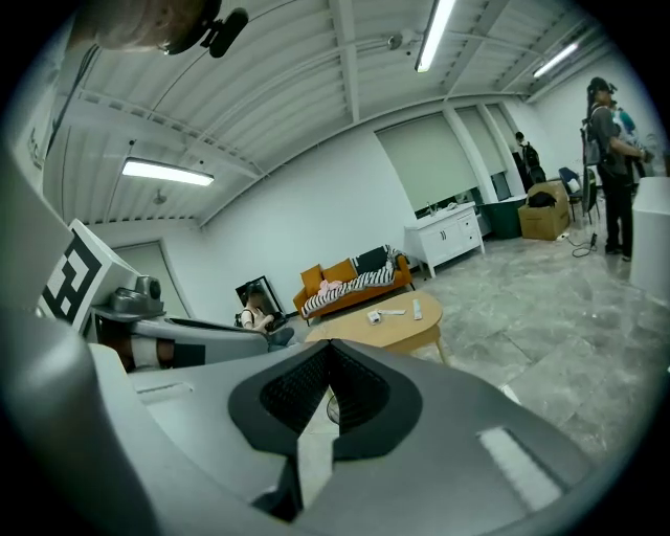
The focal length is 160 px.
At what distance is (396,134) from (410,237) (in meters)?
1.868

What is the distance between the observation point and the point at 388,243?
2515mm

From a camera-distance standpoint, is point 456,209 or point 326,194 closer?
point 456,209

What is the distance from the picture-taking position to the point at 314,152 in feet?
7.926

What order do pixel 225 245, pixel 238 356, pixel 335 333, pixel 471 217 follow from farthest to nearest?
1. pixel 225 245
2. pixel 471 217
3. pixel 335 333
4. pixel 238 356

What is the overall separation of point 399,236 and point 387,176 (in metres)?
0.989

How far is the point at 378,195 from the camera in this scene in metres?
2.403

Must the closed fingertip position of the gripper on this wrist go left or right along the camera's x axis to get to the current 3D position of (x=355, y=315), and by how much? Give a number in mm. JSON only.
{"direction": "right", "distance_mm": 207}

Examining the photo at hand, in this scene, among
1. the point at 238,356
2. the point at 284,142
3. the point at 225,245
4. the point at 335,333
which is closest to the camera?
the point at 238,356

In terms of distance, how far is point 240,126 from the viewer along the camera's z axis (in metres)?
1.460

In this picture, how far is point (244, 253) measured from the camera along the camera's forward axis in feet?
9.952

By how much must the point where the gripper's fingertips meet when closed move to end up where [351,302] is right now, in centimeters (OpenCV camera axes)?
(29.4, 48.7, 202.1)

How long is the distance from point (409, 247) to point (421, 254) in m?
0.297

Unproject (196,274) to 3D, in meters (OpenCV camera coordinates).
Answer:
(-2.695, 0.251, 2.669)

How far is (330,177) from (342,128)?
83.1 centimetres

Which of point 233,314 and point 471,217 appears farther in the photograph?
point 233,314

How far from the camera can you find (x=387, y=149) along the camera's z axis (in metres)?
2.343

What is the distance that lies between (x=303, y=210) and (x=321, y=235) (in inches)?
20.92

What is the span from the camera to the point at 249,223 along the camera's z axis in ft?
9.455

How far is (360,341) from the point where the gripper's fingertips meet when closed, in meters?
0.908

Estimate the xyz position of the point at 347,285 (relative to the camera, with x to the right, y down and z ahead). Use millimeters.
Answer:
(248, 336, 2323)

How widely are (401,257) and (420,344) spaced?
1.299 m

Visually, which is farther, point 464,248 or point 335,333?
point 464,248

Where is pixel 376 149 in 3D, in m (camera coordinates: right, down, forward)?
(0.760, -1.860, 2.252)

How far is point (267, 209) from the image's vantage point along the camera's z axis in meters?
2.763

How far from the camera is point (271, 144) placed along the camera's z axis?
2098 millimetres

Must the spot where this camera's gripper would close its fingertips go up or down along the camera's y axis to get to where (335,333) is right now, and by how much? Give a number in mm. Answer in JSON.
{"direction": "down", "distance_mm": 462}
